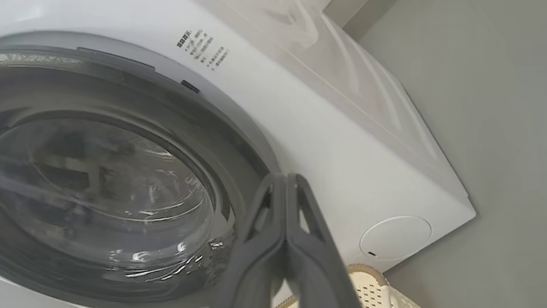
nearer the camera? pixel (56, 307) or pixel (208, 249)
That's pixel (208, 249).
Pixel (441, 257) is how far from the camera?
Estimated at 57.7 centimetres.
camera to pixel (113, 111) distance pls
I'd estimate 39.1 centimetres.
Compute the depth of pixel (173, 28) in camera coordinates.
36.1 centimetres.
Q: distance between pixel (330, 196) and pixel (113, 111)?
Approximately 29.4 centimetres.
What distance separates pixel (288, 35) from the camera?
I'd estimate 48.8 centimetres.
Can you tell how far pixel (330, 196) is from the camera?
Approximately 50.8 centimetres.
